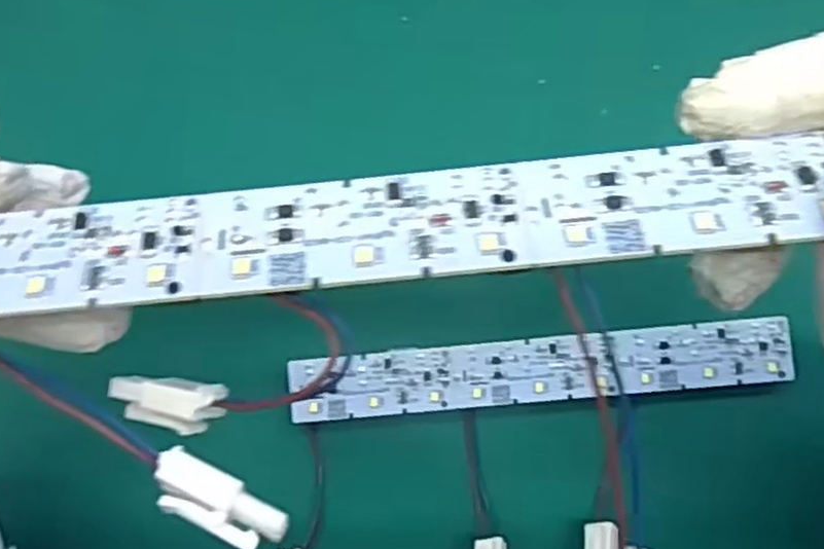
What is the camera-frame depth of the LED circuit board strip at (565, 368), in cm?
30.2
